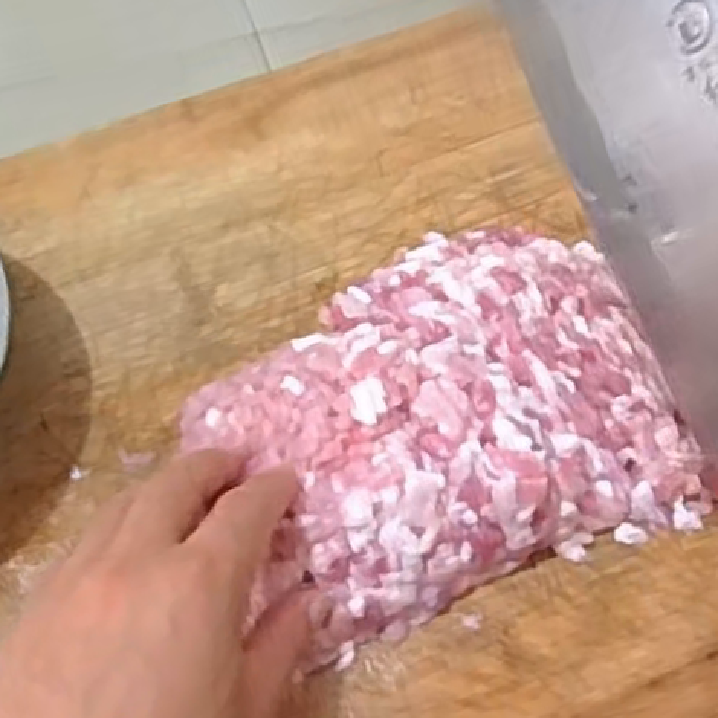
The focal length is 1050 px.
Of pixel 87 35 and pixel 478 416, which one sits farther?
pixel 87 35

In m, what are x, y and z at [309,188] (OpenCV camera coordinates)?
(-0.023, -0.081, 0.513)

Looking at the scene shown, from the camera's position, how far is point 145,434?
44.8 cm

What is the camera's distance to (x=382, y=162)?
52.3cm

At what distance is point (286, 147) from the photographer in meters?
0.527

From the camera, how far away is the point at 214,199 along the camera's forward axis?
20.03 inches

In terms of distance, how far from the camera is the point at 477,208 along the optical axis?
1.657 ft

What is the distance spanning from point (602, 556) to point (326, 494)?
0.114m

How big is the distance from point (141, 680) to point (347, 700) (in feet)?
0.352

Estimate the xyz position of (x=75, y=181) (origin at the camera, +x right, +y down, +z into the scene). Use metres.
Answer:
(-0.133, -0.083, 0.516)

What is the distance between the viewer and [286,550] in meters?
0.392

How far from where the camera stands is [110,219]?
19.87 inches

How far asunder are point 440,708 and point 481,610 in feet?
0.137

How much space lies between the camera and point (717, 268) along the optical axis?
299mm

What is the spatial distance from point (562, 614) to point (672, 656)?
0.045m

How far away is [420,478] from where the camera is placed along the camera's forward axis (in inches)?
15.50

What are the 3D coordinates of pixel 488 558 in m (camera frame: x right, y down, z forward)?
(0.050, 0.077, 0.397)

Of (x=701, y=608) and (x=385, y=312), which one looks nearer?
(x=701, y=608)

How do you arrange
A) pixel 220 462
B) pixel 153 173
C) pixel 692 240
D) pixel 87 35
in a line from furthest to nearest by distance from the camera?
pixel 87 35 → pixel 153 173 → pixel 220 462 → pixel 692 240

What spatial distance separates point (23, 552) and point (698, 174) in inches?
11.43

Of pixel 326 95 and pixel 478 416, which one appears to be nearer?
pixel 478 416

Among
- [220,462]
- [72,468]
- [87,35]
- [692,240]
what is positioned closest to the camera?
[692,240]

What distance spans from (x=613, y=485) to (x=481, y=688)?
0.316 ft
